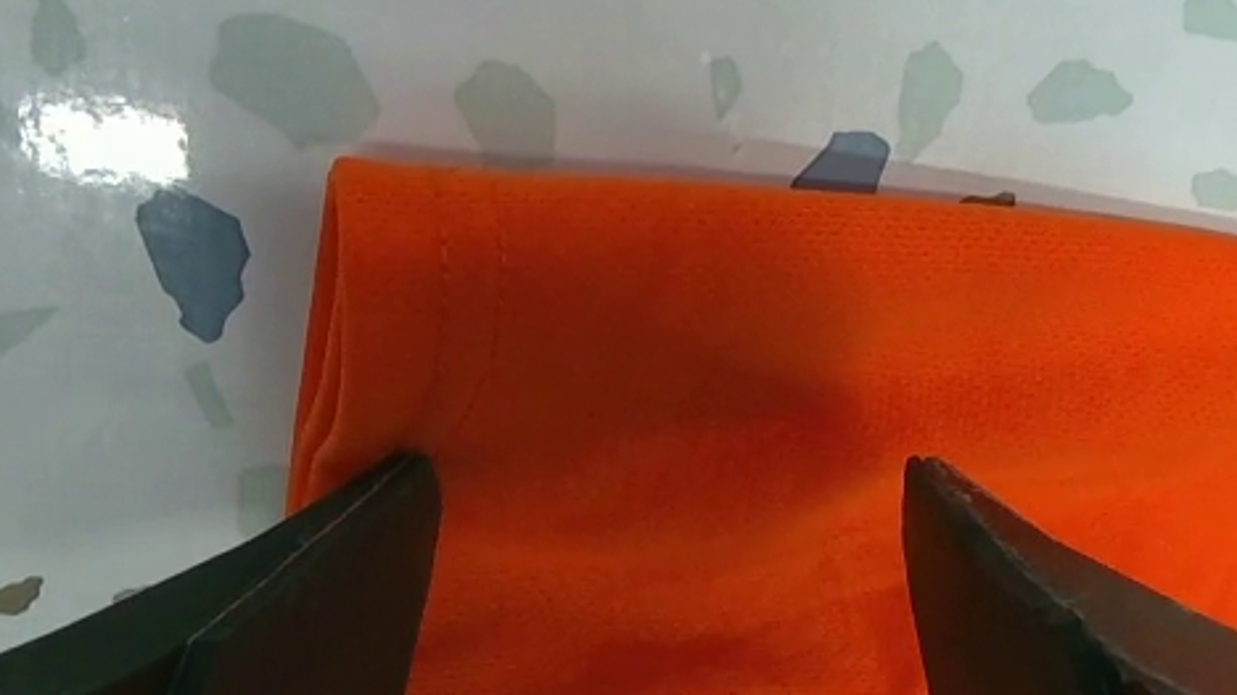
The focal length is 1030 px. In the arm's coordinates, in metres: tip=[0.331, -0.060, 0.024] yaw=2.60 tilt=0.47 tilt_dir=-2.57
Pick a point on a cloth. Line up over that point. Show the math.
Cloth: pixel (667, 384)
Where the gripper would land: (658, 454)
Error right in the picture ≈ 0.001 m
Error up in the picture ≈ 0.011 m
Picture right, in the arm's axes = (cos(yaw), sin(yaw)) = (cos(2.60), sin(2.60)) = (-0.857, 0.516)
Picture up, in the arm's axes = (-sin(yaw), cos(yaw)) = (-0.516, -0.857)
Move = error right × picture right + error up × picture up = 0.001 × (-0.857, 0.516) + 0.011 × (-0.516, -0.857) = (-0.007, -0.009) m
New position = tip + move = (0.331, -0.060) + (-0.007, -0.009) = (0.324, -0.069) m
Length of the move = √((-0.007)² + (-0.009)²) = 0.011 m
Lined up already (within 0.02 m)? 0.011 < 0.02, so yes
